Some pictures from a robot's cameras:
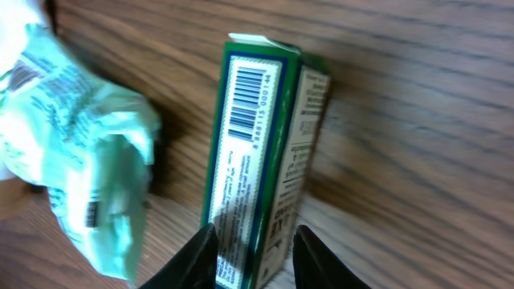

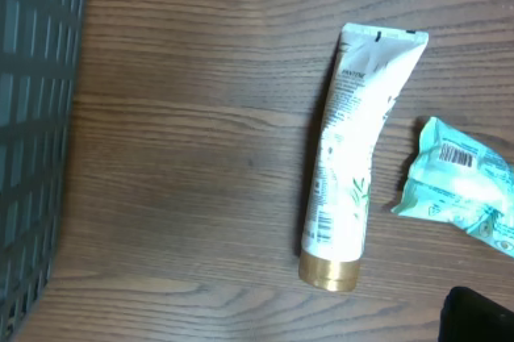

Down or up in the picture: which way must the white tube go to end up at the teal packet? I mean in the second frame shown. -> down
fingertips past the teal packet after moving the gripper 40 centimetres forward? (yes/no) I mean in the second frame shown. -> yes
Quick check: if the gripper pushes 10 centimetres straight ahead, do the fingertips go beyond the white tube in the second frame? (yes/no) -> no
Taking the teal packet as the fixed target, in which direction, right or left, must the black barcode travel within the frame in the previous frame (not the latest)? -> left
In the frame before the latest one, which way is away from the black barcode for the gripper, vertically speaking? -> down
